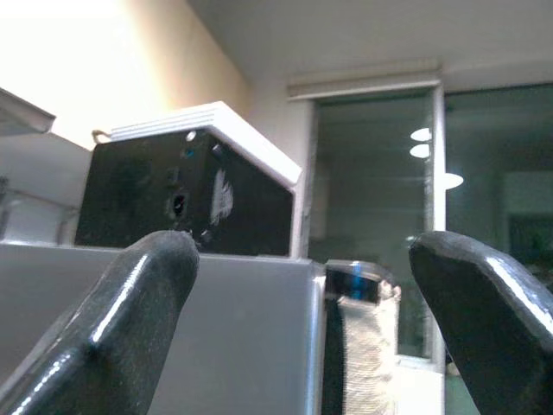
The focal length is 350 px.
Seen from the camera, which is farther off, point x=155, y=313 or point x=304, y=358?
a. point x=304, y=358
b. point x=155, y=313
a. point x=304, y=358
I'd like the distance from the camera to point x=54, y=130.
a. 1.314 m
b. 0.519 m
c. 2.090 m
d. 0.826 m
d. 0.826 m
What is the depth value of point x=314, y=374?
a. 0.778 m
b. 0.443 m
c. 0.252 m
c. 0.252 m
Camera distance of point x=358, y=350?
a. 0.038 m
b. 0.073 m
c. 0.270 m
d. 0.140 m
c. 0.270 m
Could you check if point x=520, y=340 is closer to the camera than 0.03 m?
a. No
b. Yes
a. No
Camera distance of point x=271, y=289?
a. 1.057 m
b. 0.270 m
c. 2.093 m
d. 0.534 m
b. 0.270 m
